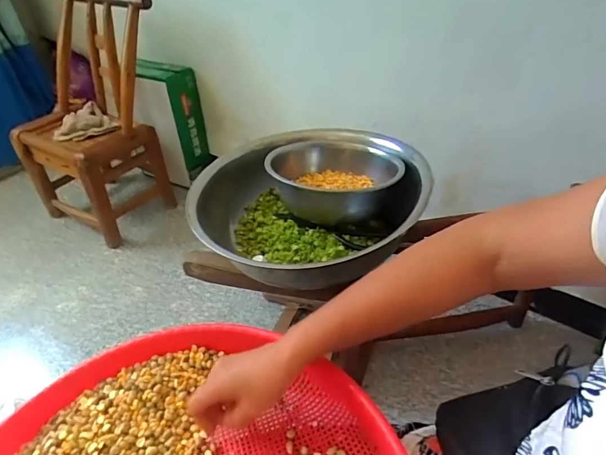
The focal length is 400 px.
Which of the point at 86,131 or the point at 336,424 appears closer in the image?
the point at 336,424

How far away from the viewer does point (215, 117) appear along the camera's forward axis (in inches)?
53.26

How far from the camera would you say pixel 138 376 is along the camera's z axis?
18.22 inches

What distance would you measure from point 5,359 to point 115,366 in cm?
68.7

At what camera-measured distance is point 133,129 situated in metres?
1.214

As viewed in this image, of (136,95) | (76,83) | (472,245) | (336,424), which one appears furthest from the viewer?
(76,83)

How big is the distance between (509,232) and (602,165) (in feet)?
2.504

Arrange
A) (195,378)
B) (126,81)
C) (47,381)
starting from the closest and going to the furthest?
(195,378) < (47,381) < (126,81)

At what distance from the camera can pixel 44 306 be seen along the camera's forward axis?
3.493 feet

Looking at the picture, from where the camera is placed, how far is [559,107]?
0.790 metres

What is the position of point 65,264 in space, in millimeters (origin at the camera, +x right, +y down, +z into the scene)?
(-727, 115, 1204)

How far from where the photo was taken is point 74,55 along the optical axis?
5.426 feet

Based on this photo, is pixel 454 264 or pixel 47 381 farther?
pixel 47 381

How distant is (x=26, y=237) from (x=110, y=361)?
1.052m

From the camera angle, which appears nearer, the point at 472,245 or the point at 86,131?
the point at 472,245

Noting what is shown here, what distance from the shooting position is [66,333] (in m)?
0.995

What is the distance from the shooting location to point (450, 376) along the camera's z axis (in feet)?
2.954

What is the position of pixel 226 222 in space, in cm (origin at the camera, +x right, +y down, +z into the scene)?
(-15.5, -0.8, 81.0)

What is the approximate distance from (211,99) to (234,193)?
618 millimetres

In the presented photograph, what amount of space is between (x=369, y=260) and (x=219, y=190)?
376 mm

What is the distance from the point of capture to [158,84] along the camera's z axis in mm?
1242

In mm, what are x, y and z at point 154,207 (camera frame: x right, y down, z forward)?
(-520, -65, 1398)

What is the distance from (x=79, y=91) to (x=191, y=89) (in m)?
0.655
